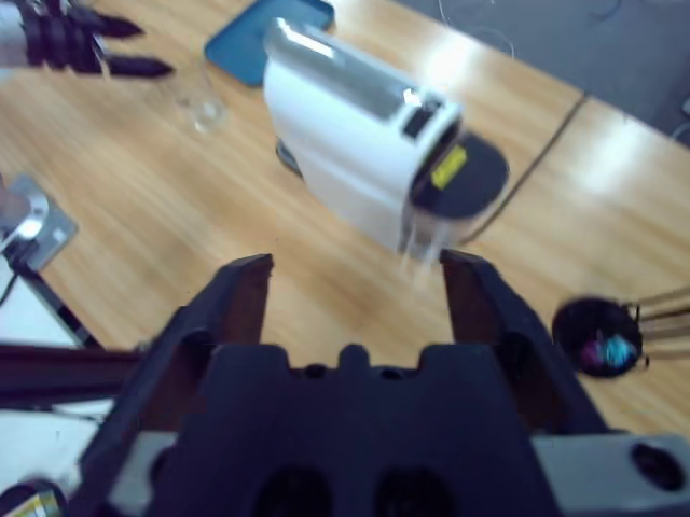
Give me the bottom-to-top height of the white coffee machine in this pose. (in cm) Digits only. 22.1
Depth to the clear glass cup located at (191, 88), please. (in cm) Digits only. 56.4
